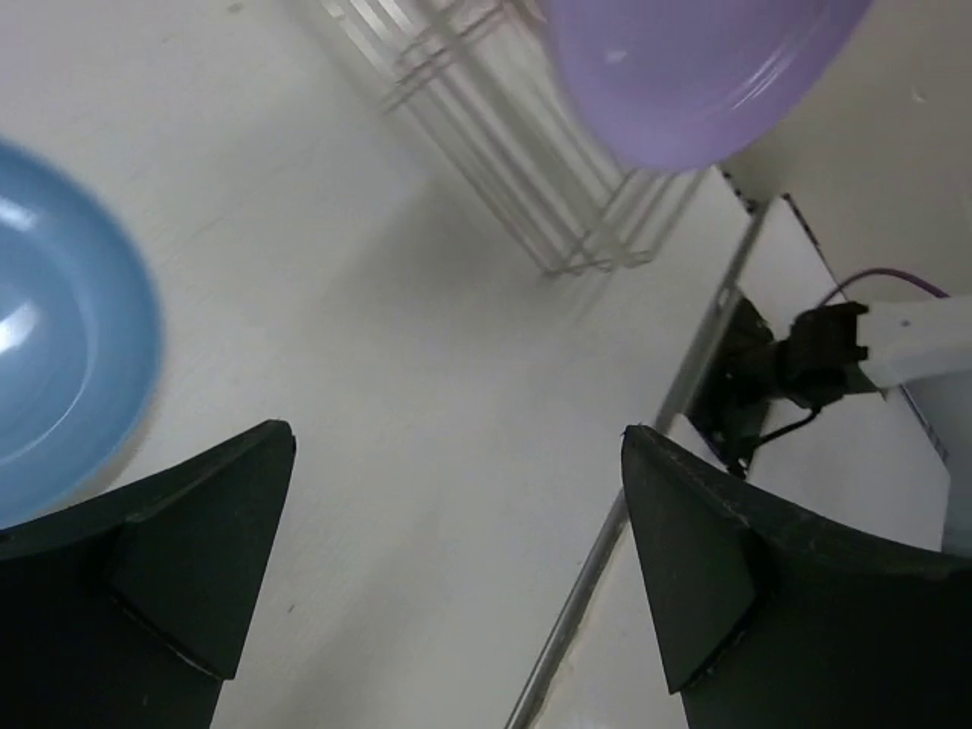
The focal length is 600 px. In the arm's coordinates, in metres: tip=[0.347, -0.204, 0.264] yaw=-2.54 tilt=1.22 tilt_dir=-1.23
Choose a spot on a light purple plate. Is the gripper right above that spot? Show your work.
Light purple plate: at (676, 82)
Going straight down, the gripper lands at: (224, 486)
Offset right in the image ≈ 0.122 m
Offset up in the image ≈ 0.170 m
Image right, in the arm's axes = (cos(yaw), sin(yaw)) = (cos(-2.54), sin(-2.54)) = (-0.824, -0.566)
Image up, in the arm's axes = (-sin(yaw), cos(yaw)) = (0.566, -0.824)
Move = offset right × image right + offset up × image up = 0.122 × (-0.824, -0.566) + 0.170 × (0.566, -0.824) = (-0.004, -0.209) m
New position = tip + move = (0.347, -0.204) + (-0.004, -0.209) = (0.343, -0.413) m
Length of the move = √((-0.004)² + (-0.209)²) = 0.209 m
Lined up (within 0.02 m)? 0.209 ≥ 0.02, so no
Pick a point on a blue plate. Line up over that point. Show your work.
Blue plate: at (79, 302)
Going straight down, the gripper lands at: (224, 486)
Offset right in the image ≈ -0.086 m
Offset up in the image ≈ 0.090 m
Image right, in the arm's axes = (cos(yaw), sin(yaw)) = (cos(-2.54), sin(-2.54)) = (-0.824, -0.566)
Image up, in the arm's axes = (-sin(yaw), cos(yaw)) = (0.566, -0.824)
Move = offset right × image right + offset up × image up = -0.086 × (-0.824, -0.566) + 0.090 × (0.566, -0.824) = (0.122, -0.025) m
New position = tip + move = (0.347, -0.204) + (0.122, -0.025) = (0.469, -0.229) m
Length of the move = √(0.122² + (-0.025)²) = 0.125 m
Lined up before the move (within 0.02 m)? 0.125 ≥ 0.02, so no
